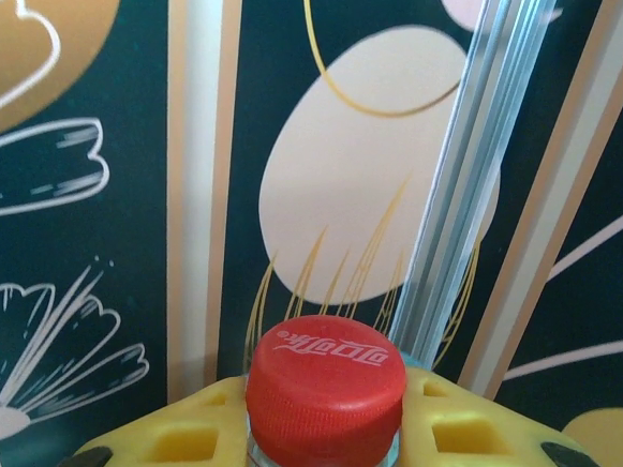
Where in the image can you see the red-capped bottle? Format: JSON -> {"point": [326, 395]}
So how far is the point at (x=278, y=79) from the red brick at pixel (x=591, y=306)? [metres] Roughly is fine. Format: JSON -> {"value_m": null}
